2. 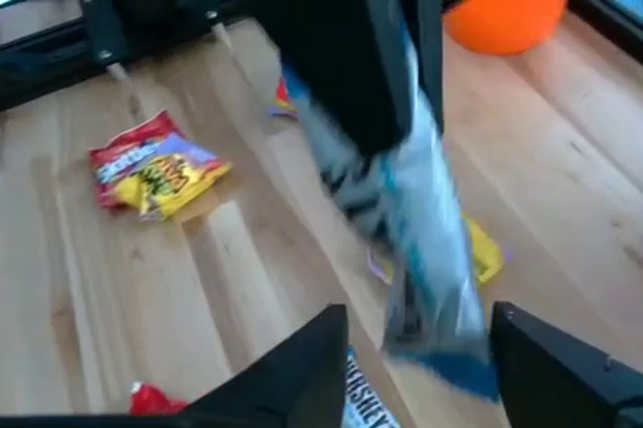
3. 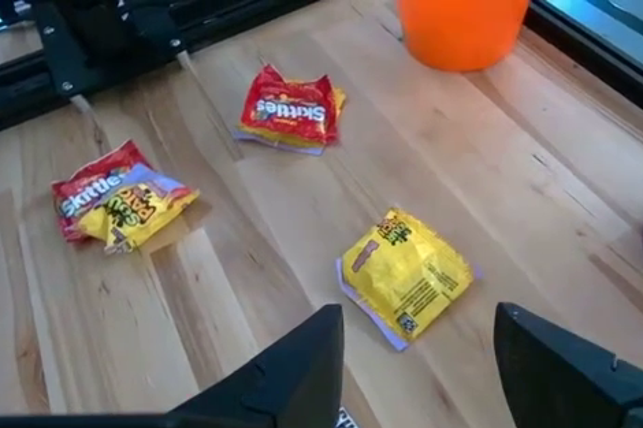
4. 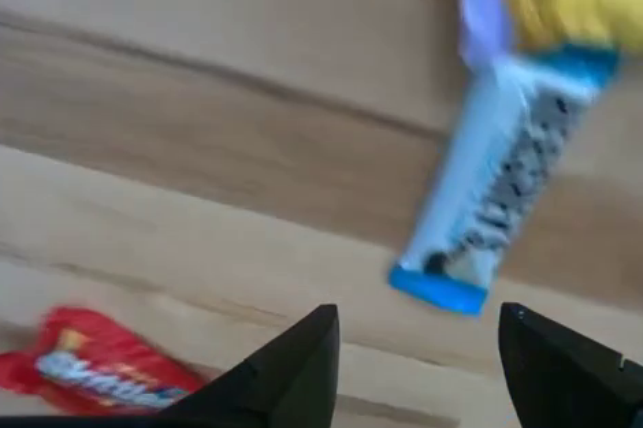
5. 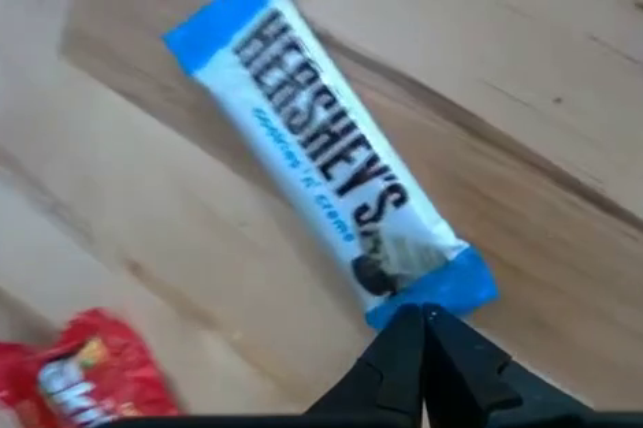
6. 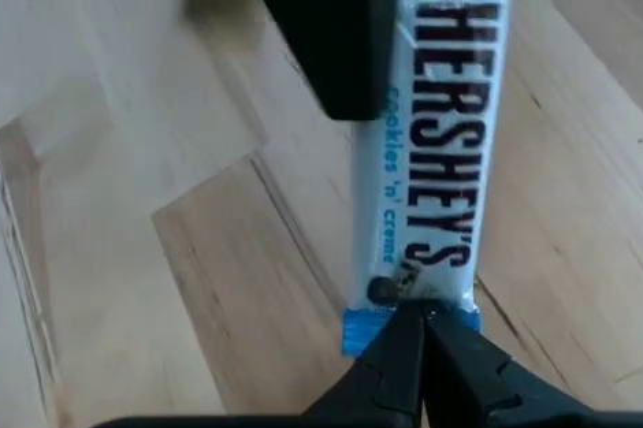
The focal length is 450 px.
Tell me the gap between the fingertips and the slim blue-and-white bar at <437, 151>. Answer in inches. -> 1.7
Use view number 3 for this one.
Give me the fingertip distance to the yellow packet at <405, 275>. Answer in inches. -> 7.2
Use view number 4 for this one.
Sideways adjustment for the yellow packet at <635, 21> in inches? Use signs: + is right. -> 1.8
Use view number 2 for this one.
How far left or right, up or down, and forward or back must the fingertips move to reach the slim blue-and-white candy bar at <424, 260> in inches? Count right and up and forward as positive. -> [-0.1, 0.7, -0.2]
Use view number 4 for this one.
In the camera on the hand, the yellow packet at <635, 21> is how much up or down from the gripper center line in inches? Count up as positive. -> 2.7
